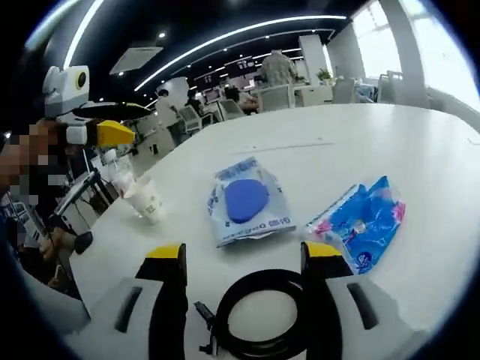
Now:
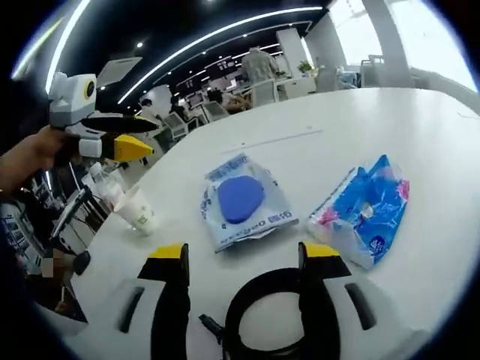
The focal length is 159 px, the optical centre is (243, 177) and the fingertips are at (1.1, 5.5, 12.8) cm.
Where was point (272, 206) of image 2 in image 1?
[274, 211]
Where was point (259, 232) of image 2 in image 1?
[259, 233]
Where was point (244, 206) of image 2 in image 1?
[249, 208]
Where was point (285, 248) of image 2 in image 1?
[280, 251]
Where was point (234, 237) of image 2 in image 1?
[235, 235]
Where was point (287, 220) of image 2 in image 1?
[286, 226]
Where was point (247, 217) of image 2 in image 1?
[250, 218]
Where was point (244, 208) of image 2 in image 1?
[248, 209]
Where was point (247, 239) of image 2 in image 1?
[247, 238]
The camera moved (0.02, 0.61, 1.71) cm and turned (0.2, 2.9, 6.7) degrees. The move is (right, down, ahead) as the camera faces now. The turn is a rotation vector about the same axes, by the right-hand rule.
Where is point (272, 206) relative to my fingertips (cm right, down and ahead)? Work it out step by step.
Same point in image 1: (274, 211)
Lens distortion: small
Without the rotation = (274, 211) rotated by (-0.2, -2.9, -6.7) degrees = (269, 208)
Shift in x = 269 - 272 = -3 px, too small to triangulate
Estimated depth ≈ 20.8 cm
Right of the camera ≈ 3.9 cm
Down from the camera ≈ 4.0 cm
Offset = (right, down, depth) - fingertips = (3.9, 4.0, 20.8) - (1.1, 5.5, 12.8) = (2.8, -1.5, 8.0) cm
Between the fingers? no
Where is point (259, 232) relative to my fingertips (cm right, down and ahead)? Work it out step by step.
Same point in image 1: (259, 233)
Lens distortion: small
Without the rotation = (259, 233) rotated by (-0.2, -2.9, -6.7) degrees = (257, 232)
Shift in x = 257 - 259 = -2 px, too small to triangulate
Estimated depth ≈ 16.8 cm
Right of the camera ≈ 1.8 cm
Down from the camera ≈ 6.1 cm
Offset = (right, down, depth) - fingertips = (1.8, 6.1, 16.8) - (1.1, 5.5, 12.8) = (0.7, 0.6, 4.0) cm
Between the fingers? no
